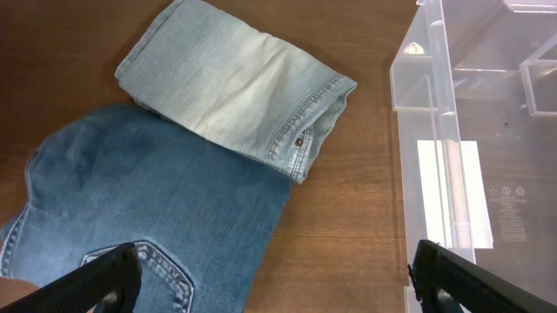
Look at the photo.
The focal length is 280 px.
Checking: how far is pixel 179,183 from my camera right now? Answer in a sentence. The camera is 0.285 m from pixel 179,183.
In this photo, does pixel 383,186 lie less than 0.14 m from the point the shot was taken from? no
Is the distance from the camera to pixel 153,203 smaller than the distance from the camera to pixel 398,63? yes
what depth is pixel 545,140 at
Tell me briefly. 0.343 m, roughly.
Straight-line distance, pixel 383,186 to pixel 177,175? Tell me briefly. Roughly 0.232 m.
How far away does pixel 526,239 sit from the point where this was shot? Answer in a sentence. The depth is 0.313 m.
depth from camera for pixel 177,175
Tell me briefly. Roughly 0.288 m from the viewpoint.
